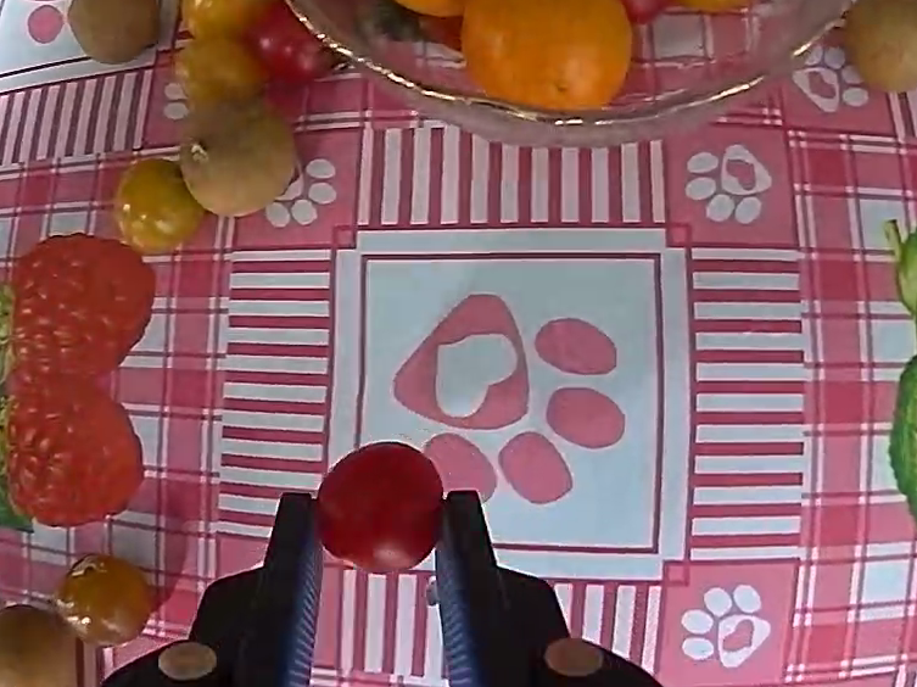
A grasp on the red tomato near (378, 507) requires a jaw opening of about 1.9 cm.
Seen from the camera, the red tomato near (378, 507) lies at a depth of 10.9 cm.
